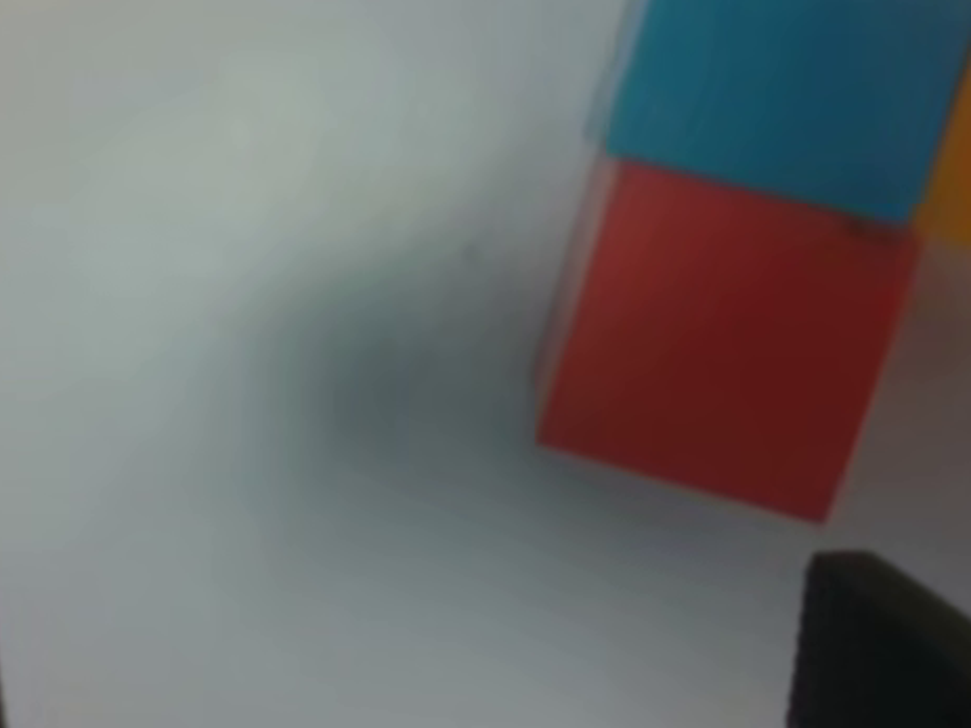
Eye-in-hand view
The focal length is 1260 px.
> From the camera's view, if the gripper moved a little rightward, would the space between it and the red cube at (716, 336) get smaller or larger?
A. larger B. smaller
B
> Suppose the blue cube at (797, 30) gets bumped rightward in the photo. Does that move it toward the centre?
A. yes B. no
B
